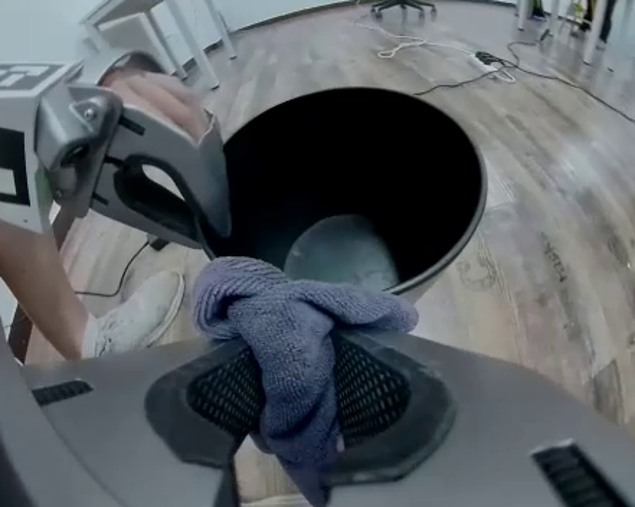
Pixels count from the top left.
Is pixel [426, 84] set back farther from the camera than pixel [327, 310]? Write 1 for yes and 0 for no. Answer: 1
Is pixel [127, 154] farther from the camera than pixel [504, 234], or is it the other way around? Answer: Pixel [504, 234].
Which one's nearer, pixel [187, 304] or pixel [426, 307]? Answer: Pixel [426, 307].
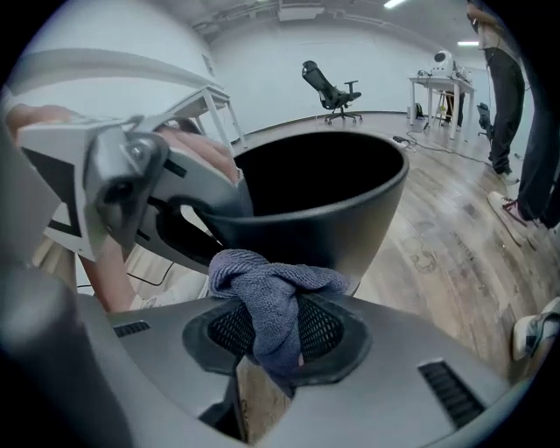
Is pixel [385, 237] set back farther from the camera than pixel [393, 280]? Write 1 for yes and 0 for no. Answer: 1
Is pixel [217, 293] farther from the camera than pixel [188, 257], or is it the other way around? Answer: Pixel [188, 257].
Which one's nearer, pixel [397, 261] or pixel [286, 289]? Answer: Pixel [286, 289].
